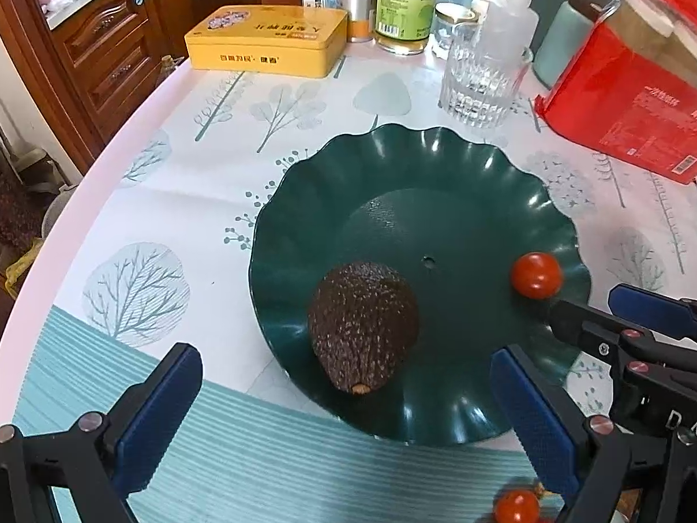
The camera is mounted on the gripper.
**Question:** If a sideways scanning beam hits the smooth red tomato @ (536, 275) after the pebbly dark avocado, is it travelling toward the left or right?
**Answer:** Right.

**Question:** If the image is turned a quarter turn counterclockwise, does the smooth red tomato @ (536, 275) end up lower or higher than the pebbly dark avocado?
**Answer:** Higher.

